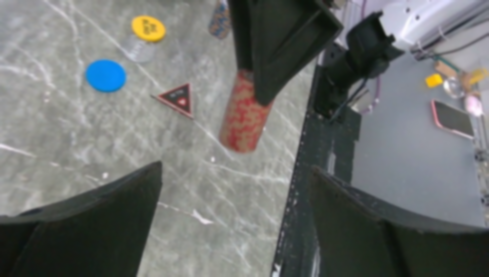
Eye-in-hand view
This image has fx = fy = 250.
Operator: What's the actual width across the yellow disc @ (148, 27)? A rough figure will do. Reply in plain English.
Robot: The breadth of the yellow disc @ (148, 27) is about 0.05 m.
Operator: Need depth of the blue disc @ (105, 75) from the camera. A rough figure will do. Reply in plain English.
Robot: The camera's distance to the blue disc @ (105, 75) comes out to 0.35 m.
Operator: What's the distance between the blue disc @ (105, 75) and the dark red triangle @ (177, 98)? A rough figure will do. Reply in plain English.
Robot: The vector from the blue disc @ (105, 75) to the dark red triangle @ (177, 98) has a length of 0.10 m.
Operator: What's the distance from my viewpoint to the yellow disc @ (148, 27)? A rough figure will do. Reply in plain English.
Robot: The distance between the lens and the yellow disc @ (148, 27) is 0.39 m.
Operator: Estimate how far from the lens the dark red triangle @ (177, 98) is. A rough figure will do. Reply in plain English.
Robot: Seen from the camera, the dark red triangle @ (177, 98) lies at a depth of 0.38 m.
